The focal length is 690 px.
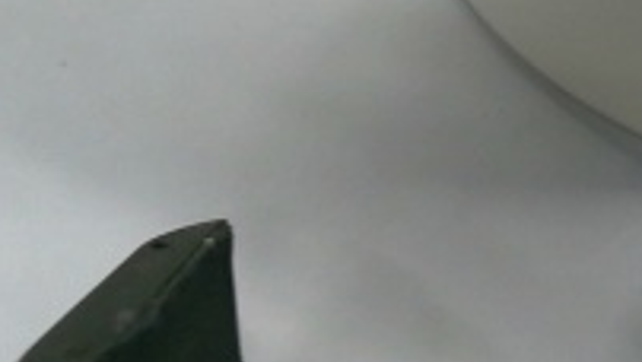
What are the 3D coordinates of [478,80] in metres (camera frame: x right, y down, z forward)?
(0.032, -0.020, 0.136)

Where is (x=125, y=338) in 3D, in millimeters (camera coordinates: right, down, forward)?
(-18, 15, 69)

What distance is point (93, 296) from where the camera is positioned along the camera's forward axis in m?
0.076

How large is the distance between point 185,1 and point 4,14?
0.135ft

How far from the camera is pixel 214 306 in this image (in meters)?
0.088

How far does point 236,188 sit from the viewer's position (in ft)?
0.441

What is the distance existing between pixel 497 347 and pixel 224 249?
0.159ft

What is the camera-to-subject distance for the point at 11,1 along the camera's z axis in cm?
17.0

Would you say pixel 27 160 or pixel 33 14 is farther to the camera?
pixel 33 14

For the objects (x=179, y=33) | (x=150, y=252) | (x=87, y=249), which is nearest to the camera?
(x=150, y=252)

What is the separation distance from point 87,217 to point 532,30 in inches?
3.54

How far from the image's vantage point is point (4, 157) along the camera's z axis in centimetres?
14.8

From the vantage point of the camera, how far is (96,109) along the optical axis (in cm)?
15.0

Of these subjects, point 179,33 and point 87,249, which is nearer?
point 87,249

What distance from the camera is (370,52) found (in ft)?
0.476

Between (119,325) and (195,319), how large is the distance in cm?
1.3

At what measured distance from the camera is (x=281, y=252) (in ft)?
0.412

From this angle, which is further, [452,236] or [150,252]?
[452,236]

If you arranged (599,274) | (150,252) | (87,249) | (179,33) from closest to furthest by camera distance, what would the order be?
(150,252)
(599,274)
(87,249)
(179,33)

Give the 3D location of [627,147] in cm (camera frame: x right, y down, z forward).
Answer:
(5.7, -0.6, 12.3)

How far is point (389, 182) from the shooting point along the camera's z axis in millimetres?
129

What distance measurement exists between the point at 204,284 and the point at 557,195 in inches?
2.66
